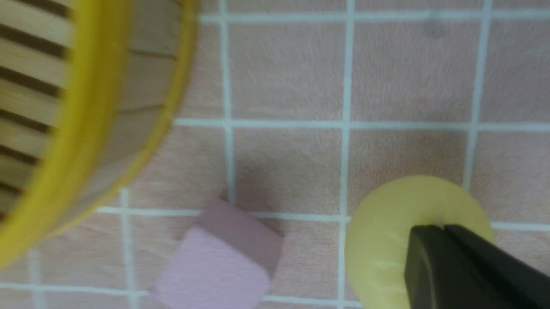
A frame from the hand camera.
Prompt: please estimate depth for the surface at <302, 28>
A: 9 in B: 6 in C: 15 in
Response: B: 6 in

Prompt: Depth reading at the surface at <436, 165>?
A: 13 in B: 27 in C: 6 in D: 55 in
Response: C: 6 in

Prompt: what is distance of the surface at <528, 186> to the camera
A: 6 in B: 3 in
Response: A: 6 in

Prompt: Give the 3D distance separating the surface at <528, 186> and the surface at <349, 202>.
A: 2 in B: 3 in C: 1 in
Response: B: 3 in

Prompt: How distant is the surface at <499, 259> from the surface at <35, 106>?
A: 7 in B: 17 in C: 26 in D: 11 in
Response: A: 7 in

